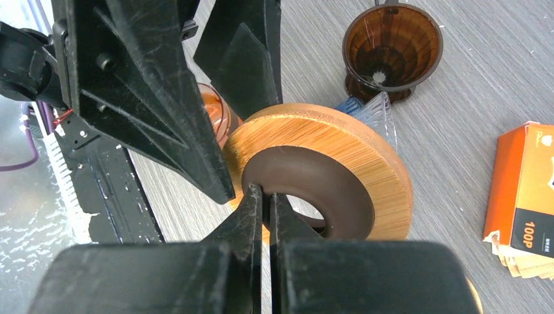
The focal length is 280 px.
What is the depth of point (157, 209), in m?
0.42
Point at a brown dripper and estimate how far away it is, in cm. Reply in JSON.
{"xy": [391, 49], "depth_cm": 36.1}
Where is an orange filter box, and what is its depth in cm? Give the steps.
Position in the image: (522, 196)
Edges: (518, 127), (518, 249)
Size in pixels = 249 - 127 = 122 px
Physical size ≈ 13.1 cm
Depth = focal length · physical size / size in pixels = 280 · 13.1 / 122 = 30.1 cm
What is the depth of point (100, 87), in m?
0.12
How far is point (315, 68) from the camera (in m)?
0.41
